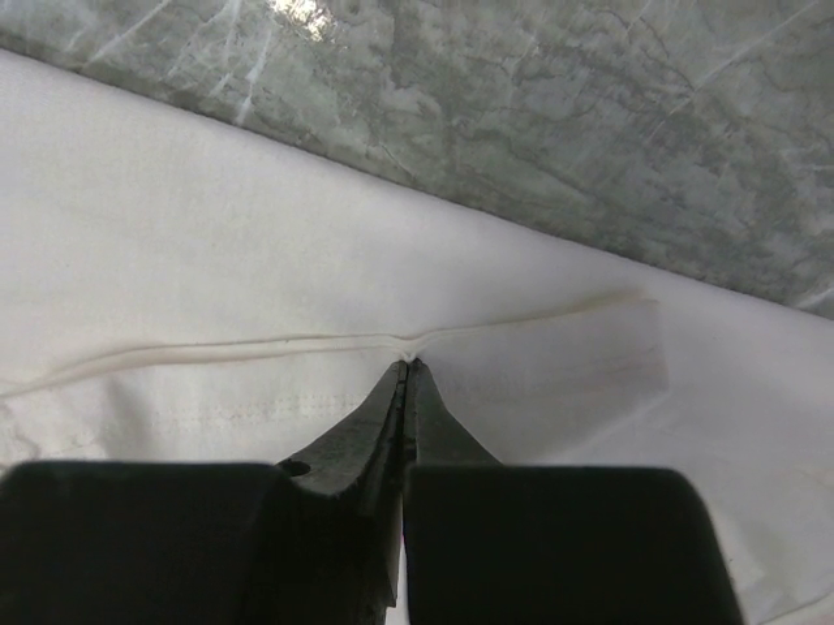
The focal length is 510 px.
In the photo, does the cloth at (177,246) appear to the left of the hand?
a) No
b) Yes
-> b
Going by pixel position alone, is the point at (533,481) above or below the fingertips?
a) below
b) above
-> a
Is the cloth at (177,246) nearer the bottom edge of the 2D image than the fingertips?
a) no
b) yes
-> a
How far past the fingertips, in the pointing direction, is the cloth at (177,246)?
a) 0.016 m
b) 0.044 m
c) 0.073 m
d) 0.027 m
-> a
